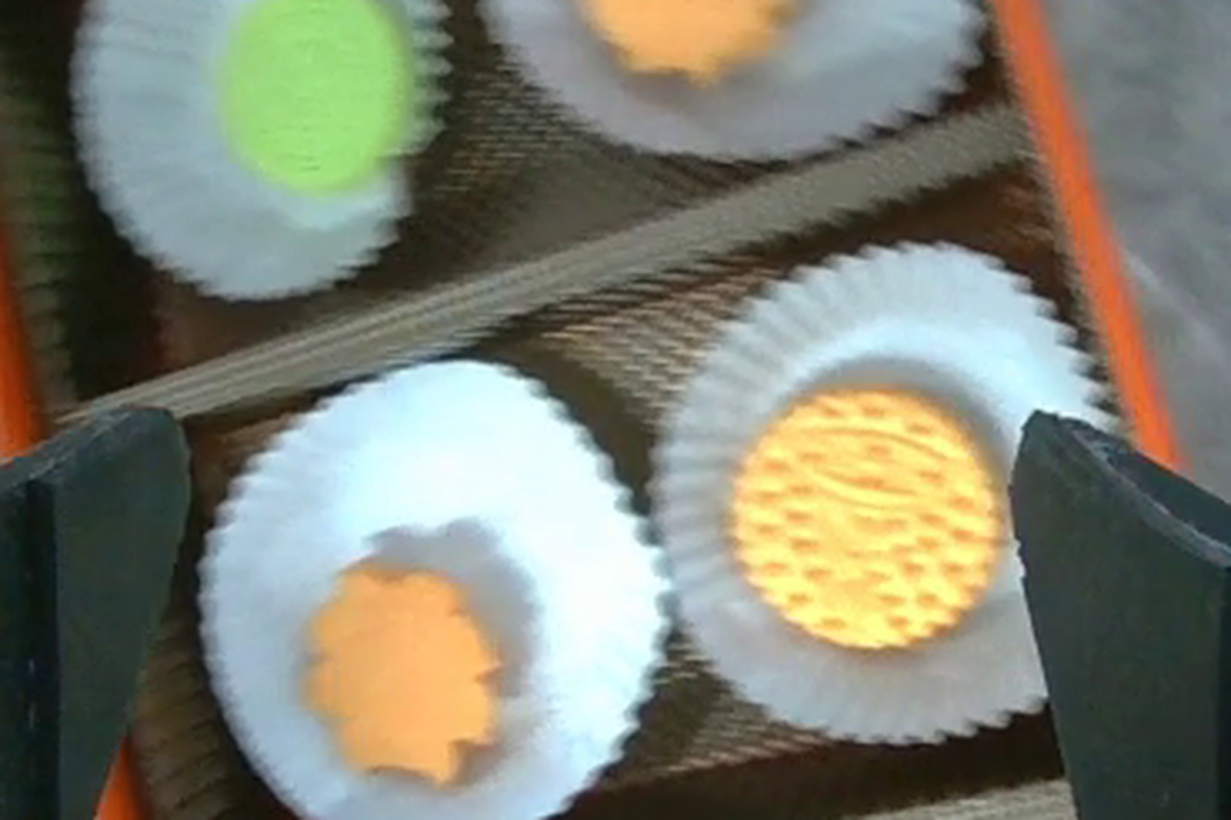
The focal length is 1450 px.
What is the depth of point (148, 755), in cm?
27.2
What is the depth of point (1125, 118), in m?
0.265
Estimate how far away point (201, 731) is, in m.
0.284
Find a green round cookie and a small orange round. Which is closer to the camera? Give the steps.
Green round cookie: at (318, 88), depth ≈ 29.6 cm
Small orange round: at (869, 485), depth ≈ 26.1 cm
Depths: 26.1 < 29.6
Closer: small orange round
